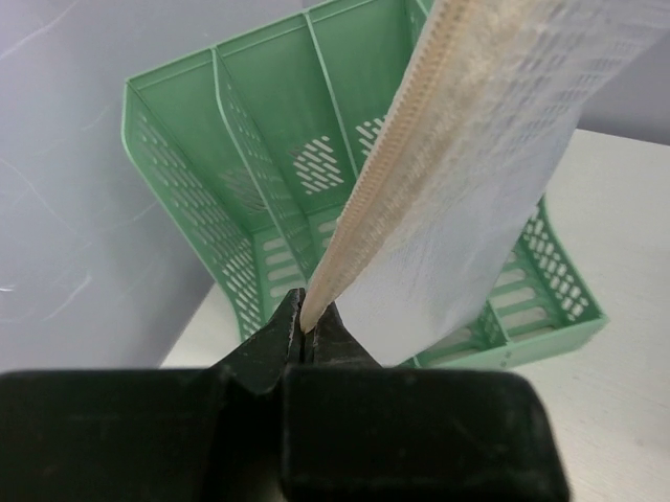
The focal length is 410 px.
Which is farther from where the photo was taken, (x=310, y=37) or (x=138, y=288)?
(x=138, y=288)

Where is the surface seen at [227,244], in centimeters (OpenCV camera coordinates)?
(-11.0, -1.2, 45.4)

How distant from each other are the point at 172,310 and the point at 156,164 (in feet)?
0.882

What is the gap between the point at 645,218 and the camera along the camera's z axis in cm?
45.7

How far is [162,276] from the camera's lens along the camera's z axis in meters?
0.516

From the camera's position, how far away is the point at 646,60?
43.2 centimetres

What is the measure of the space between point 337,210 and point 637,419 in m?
0.386

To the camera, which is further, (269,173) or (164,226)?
(164,226)

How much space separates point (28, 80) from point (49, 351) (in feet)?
0.850

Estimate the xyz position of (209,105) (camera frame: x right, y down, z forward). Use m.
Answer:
(-0.104, -0.133, 0.363)

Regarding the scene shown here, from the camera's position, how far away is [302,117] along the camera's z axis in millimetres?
414

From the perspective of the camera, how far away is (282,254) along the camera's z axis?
21.55 inches

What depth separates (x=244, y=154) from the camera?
321 mm

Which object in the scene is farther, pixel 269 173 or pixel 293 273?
pixel 293 273

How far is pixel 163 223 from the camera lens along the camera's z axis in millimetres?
489

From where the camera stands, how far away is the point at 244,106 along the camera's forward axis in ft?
1.207

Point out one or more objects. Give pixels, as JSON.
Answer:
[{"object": "pouch", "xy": [471, 157]}]

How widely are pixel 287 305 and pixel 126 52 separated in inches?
14.52
